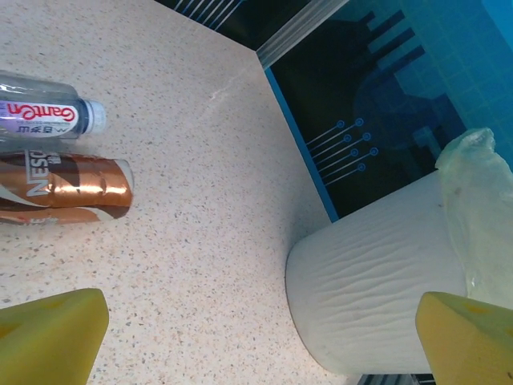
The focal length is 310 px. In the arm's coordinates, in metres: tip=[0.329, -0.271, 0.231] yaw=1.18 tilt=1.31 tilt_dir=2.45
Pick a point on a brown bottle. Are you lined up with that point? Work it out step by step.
Brown bottle: at (46, 188)
Going straight down, the gripper lands at: (22, 384)
Error right in the picture: about -0.051 m (measured parallel to the ground, though from here the point appears right of the landing spot)
Error up in the picture: about 0.108 m
Picture right, in the arm's axes = (cos(yaw), sin(yaw)) = (cos(1.18), sin(1.18)) = (0.381, 0.925)
Picture up, in the arm's axes = (-sin(yaw), cos(yaw)) = (-0.925, 0.381)
Move = error right * picture right + error up * picture up = -0.051 * (0.381, 0.925) + 0.108 * (-0.925, 0.381) = (-0.119, -0.006) m
New position = tip + move = (0.329, -0.271) + (-0.119, -0.006) = (0.210, -0.277) m
Distance to move = sqrt((-0.119)^2 + (-0.006)^2) = 0.119 m
Lined up (within 0.02 m)? 0.119 >= 0.02, so no
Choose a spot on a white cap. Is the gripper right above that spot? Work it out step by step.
White cap: at (97, 123)
Going straight down, the gripper lands at: (22, 384)
Error right in the picture: about -0.040 m (measured parallel to the ground, though from here the point appears right of the landing spot)
Error up in the picture: about 0.203 m
Picture right, in the arm's axes = (cos(yaw), sin(yaw)) = (cos(1.18), sin(1.18)) = (0.381, 0.925)
Picture up, in the arm's axes = (-sin(yaw), cos(yaw)) = (-0.925, 0.381)
Move = error right * picture right + error up * picture up = -0.040 * (0.381, 0.925) + 0.203 * (-0.925, 0.381) = (-0.203, 0.040) m
New position = tip + move = (0.329, -0.271) + (-0.203, 0.040) = (0.126, -0.231) m
Distance to move = sqrt((-0.203)^2 + 0.040^2) = 0.207 m
Lined up (within 0.02 m)? 0.207 >= 0.02, so no
